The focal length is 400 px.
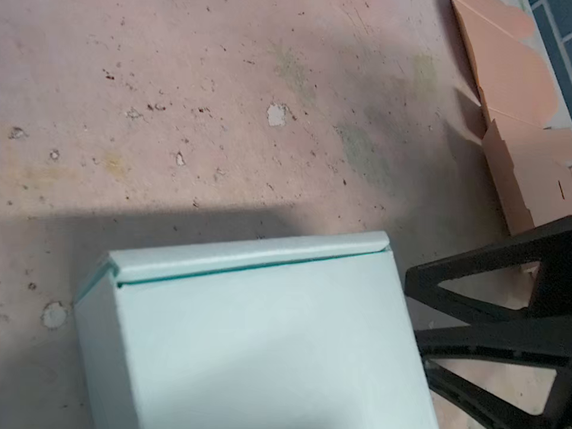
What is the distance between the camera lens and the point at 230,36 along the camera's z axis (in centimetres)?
19.9

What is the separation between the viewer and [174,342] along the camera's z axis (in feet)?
0.286

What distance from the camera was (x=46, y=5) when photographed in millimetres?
145

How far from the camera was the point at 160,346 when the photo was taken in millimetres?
85

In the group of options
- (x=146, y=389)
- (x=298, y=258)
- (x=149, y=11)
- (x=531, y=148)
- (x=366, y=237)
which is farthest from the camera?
(x=531, y=148)

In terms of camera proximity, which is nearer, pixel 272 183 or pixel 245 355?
pixel 245 355

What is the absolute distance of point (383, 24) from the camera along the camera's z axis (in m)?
0.303

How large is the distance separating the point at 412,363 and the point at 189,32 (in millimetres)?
156

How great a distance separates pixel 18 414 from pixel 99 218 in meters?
0.058

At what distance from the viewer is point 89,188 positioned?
0.430 ft

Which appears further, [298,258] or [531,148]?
[531,148]

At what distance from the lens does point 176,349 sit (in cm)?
8.7

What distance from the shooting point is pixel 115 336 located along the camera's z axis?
0.282 feet

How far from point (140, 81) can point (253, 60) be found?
63 mm

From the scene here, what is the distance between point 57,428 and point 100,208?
6.4 centimetres

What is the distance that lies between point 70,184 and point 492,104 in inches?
15.19

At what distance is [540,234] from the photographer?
0.185 m

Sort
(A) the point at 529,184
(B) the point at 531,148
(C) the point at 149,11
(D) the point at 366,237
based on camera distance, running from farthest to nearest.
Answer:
(B) the point at 531,148
(A) the point at 529,184
(C) the point at 149,11
(D) the point at 366,237

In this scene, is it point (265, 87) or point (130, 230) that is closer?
point (130, 230)

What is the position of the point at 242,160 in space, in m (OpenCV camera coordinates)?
(-0.020, -0.020, 0.177)

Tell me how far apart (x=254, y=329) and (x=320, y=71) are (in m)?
0.170

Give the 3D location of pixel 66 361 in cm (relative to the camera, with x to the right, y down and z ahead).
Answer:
(-6.4, 4.0, 10.8)

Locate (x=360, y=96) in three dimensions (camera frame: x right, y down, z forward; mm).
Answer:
(44, -64, 255)
